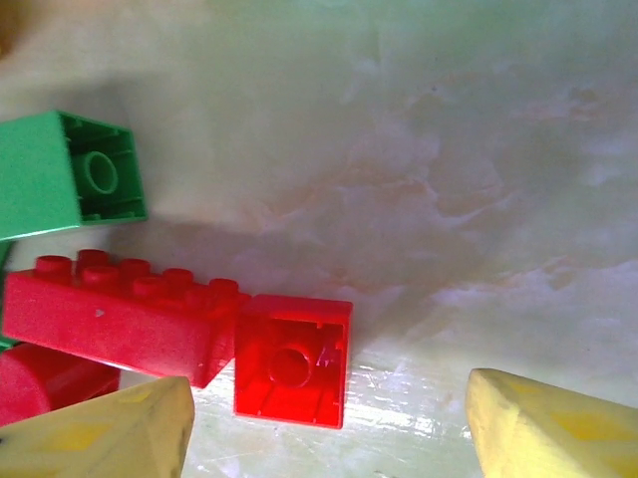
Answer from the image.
What's the camera depth reading for the point at column 232, row 434? I need it in inches. Roughly is fine. Return JSON. Answer: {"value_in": 5}
How far from the camera would you say the small upturned red brick at column 291, row 361 is? I need it in inches. Roughly is fine. Return JSON. Answer: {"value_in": 4}
what is distance of the long red brick at column 121, row 314 to the camera
I need it in inches. Roughly is fine. Return JSON. Answer: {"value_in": 4}
Please report the distance between the lens and the point at column 46, row 128. I need it in inches. Roughly is fine. Return JSON. Answer: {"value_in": 4}
Say how far the small upturned red brick at column 291, row 361 is from the long red brick at column 121, row 314. I need it in inches. Roughly is fine. Return JSON. Answer: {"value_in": 2}
